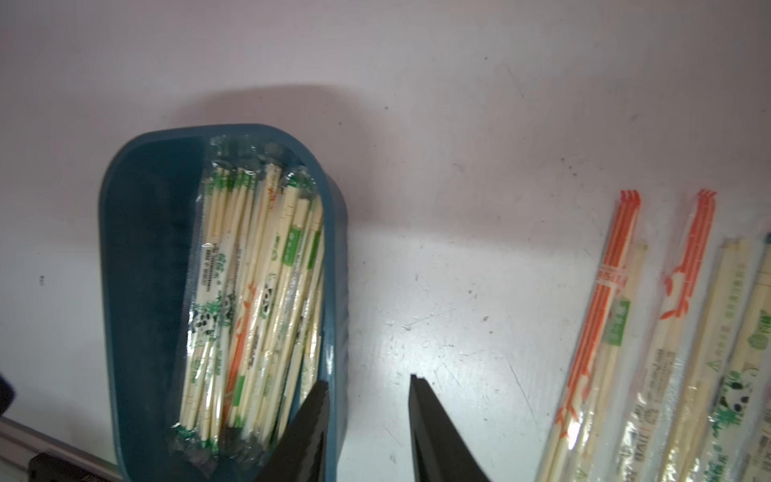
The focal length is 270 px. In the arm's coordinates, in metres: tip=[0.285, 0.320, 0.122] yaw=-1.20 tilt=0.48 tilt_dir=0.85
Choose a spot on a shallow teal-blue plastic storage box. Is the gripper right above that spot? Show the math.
Shallow teal-blue plastic storage box: pixel (153, 171)
Going straight down, the gripper lands at: (409, 308)
Error right in the picture ≈ -0.176 m
Error up in the picture ≈ 0.091 m
Picture right, in the arm's axes = (cos(yaw), sin(yaw)) = (cos(-1.20), sin(-1.20)) = (0.362, -0.932)
Picture up, in the arm's axes = (-sin(yaw), cos(yaw)) = (0.932, 0.362)
Move = error right × picture right + error up × picture up = -0.176 × (0.362, -0.932) + 0.091 × (0.932, 0.362) = (0.021, 0.197) m
Goal = tip + move = (0.285, 0.320) + (0.021, 0.197) = (0.306, 0.517) m
Length of the move = √(0.021² + 0.197²) = 0.198 m
Lined up (within 0.02 m)? 0.198 ≥ 0.02, so no
